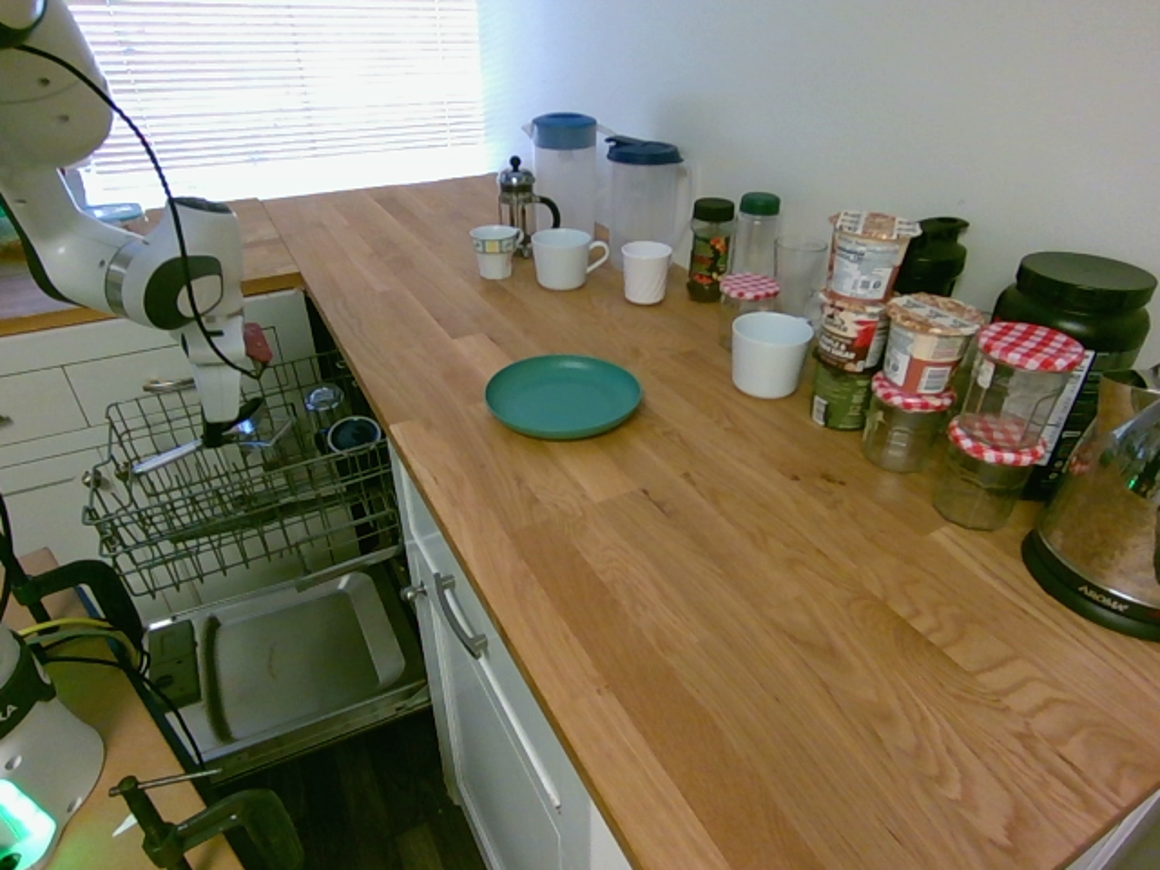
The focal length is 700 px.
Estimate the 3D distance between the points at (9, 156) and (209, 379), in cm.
30.8
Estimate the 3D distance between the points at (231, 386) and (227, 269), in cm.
14.5
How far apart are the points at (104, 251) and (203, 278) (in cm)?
9.8
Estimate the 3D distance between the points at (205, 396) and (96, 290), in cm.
16.4
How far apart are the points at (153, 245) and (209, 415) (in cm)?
21.5
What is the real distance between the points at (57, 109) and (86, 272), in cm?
23.0
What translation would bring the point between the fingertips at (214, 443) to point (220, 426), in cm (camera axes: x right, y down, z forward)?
2.1, -2.3, -2.5
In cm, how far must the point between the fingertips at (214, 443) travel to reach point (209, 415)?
15.0
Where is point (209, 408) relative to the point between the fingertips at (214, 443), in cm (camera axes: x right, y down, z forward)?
6.4, -4.5, -13.6
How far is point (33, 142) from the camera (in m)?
0.587
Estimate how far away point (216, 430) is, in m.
0.990
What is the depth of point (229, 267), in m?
0.855
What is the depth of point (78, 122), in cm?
59.1
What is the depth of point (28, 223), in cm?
72.0
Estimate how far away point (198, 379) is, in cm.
85.8
